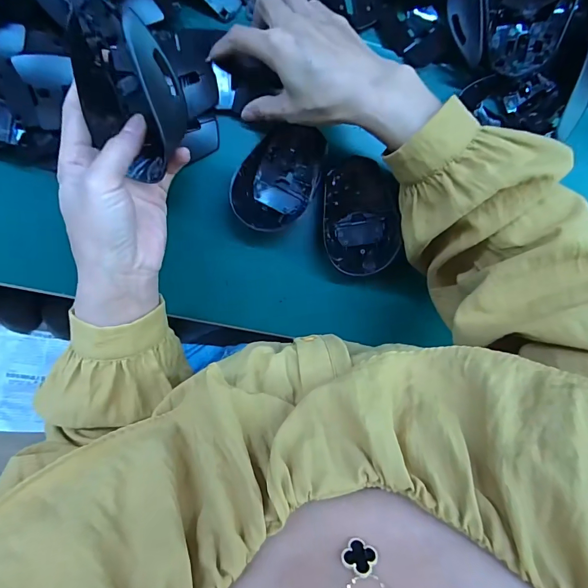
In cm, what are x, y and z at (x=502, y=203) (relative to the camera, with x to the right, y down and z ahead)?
(14.2, -6.2, 25.5)

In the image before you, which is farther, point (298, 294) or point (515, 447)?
point (298, 294)

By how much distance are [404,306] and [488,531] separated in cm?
26.4

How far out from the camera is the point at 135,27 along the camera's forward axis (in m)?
0.21

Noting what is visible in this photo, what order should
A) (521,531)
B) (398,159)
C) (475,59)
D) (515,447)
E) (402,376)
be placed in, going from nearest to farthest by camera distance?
(521,531)
(515,447)
(402,376)
(398,159)
(475,59)

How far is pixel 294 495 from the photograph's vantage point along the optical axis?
0.16m

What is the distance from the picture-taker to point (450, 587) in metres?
0.14

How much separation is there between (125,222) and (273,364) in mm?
138

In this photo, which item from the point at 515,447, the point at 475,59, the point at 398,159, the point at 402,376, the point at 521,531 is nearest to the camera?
the point at 521,531

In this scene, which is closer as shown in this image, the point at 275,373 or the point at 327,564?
the point at 327,564

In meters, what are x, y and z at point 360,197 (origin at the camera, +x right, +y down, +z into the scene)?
(0.065, -0.095, 0.371)

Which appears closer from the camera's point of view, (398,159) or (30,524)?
(30,524)

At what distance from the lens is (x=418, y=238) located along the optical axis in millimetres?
292

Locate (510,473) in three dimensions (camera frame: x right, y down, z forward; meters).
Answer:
(0.093, 0.077, 0.163)

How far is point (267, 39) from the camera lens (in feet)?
0.91

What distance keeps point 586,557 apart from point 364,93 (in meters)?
0.27

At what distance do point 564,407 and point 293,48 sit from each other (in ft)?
0.92

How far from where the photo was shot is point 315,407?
0.653ft

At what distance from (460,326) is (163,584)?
9.31 inches

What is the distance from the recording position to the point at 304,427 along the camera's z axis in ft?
0.61

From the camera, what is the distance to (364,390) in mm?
201

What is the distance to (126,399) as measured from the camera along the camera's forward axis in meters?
0.28
